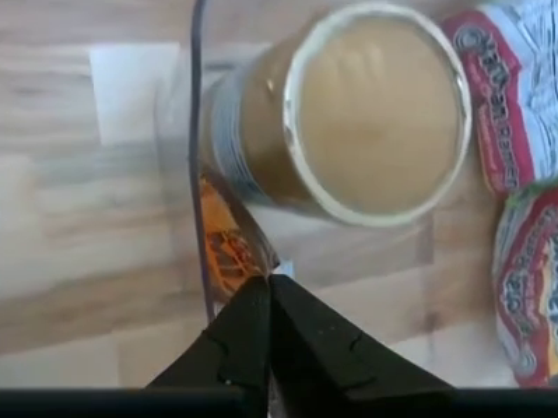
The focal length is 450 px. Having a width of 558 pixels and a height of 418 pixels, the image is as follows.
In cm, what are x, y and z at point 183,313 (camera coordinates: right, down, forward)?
(-4.7, 5.2, 22.0)

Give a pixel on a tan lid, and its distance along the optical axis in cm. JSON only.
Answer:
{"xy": [375, 106], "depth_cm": 11.1}

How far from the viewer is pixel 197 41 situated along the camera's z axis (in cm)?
21.2

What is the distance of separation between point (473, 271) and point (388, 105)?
219 millimetres

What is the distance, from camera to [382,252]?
26.7cm

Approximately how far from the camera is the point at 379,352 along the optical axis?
7.0 centimetres

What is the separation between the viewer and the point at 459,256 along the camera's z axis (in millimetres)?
292

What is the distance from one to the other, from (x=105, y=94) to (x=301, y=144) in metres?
0.128

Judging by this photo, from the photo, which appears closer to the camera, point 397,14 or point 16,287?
point 397,14

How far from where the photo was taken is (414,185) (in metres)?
0.116

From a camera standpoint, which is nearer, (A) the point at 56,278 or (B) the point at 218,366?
(B) the point at 218,366

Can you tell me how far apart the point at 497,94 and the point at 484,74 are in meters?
0.012

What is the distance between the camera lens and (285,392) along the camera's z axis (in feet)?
0.278

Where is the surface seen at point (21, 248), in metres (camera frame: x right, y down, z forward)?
(-0.112, 0.017, 0.186)

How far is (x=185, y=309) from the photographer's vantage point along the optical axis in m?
0.220

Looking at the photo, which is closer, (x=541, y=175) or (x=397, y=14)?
(x=397, y=14)

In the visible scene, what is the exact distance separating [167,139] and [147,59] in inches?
1.46

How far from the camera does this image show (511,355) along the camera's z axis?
0.920 ft
